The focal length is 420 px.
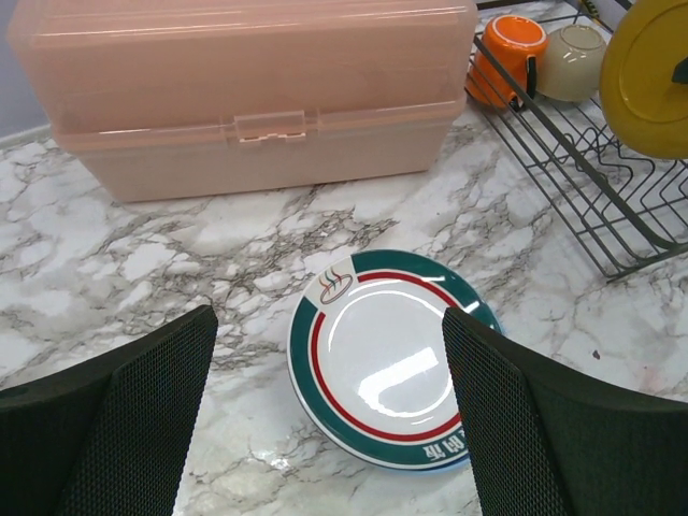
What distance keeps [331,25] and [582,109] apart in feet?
1.497

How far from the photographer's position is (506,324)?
1.467 feet

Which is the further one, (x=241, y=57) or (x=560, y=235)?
(x=560, y=235)

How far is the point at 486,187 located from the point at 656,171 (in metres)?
0.247

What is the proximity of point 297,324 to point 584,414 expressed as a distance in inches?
12.47

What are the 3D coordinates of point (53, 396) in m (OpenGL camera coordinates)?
(-0.052, -0.023, -0.073)

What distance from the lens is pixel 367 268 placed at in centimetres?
41.6

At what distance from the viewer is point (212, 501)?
0.353 meters

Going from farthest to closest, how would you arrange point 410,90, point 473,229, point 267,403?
1. point 473,229
2. point 410,90
3. point 267,403

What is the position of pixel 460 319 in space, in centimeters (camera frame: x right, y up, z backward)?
(3.5, -1.7, -13.0)

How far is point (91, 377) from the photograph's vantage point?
0.085 metres

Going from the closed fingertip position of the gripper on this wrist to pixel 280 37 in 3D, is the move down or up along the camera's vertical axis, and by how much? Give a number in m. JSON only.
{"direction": "up", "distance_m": 0.215}

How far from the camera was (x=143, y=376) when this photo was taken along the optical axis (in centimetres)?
9.8

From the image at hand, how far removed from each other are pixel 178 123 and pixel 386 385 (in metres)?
0.318

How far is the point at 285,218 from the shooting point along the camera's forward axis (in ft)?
1.660

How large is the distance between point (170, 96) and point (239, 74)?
0.221 feet

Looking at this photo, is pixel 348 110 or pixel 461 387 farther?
pixel 348 110

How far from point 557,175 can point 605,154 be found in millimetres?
91

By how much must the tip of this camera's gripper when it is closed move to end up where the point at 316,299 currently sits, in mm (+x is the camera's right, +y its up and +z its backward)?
(-21, -14, -238)

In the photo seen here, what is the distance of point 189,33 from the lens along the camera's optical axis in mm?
350

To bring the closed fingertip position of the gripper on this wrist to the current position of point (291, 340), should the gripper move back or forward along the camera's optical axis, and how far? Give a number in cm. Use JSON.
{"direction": "forward", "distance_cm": 20.8}

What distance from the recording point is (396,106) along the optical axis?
17.16 inches

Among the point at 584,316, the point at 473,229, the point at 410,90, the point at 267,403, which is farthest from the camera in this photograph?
the point at 473,229

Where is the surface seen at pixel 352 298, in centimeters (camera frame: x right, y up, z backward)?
(0.5, -3.4, -40.7)

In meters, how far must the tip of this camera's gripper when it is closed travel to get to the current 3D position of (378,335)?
0.255

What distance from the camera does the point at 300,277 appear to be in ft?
1.529

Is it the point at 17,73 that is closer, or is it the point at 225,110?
the point at 225,110
